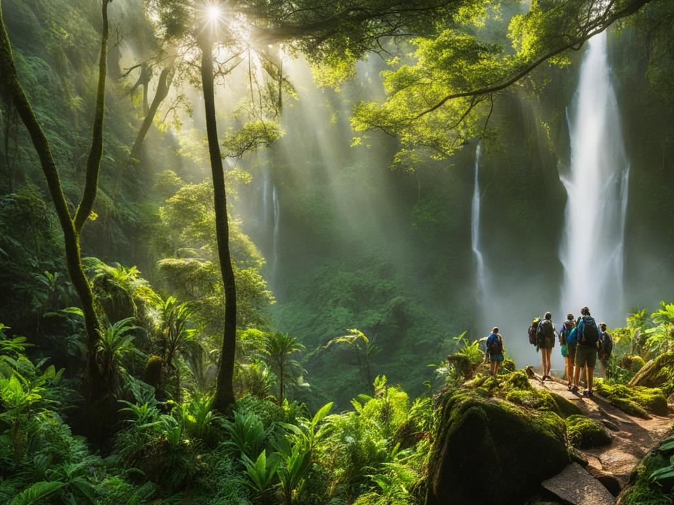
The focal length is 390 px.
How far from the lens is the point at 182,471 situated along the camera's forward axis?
6102 mm

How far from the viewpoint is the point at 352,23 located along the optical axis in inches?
301

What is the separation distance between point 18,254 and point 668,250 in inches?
1221

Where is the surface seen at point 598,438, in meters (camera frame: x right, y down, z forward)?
(3.25, 2.31, 4.55)

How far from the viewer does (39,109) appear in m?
15.7

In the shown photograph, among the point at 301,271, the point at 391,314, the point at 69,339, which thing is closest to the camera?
the point at 69,339

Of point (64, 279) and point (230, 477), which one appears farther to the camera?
point (64, 279)

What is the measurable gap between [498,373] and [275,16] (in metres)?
8.60

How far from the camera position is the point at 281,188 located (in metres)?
43.2

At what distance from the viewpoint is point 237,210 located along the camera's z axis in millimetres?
40667

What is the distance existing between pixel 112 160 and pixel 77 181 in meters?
2.78

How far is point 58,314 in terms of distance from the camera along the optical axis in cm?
1013

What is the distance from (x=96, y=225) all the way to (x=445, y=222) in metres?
26.7

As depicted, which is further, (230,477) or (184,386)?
(184,386)

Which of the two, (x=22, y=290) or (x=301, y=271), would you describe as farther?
(x=301, y=271)

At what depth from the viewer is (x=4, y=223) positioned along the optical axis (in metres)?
10.8

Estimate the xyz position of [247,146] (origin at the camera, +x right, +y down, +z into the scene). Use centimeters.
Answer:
(-208, -250, 951)

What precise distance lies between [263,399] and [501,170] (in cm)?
2695

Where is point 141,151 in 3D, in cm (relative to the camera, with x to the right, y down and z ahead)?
(-1071, -559, 2280)

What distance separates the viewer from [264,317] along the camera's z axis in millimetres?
17470

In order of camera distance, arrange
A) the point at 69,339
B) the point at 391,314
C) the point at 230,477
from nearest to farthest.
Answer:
1. the point at 230,477
2. the point at 69,339
3. the point at 391,314

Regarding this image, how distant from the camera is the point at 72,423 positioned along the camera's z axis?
26.3ft

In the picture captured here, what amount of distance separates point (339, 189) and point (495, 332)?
33590mm
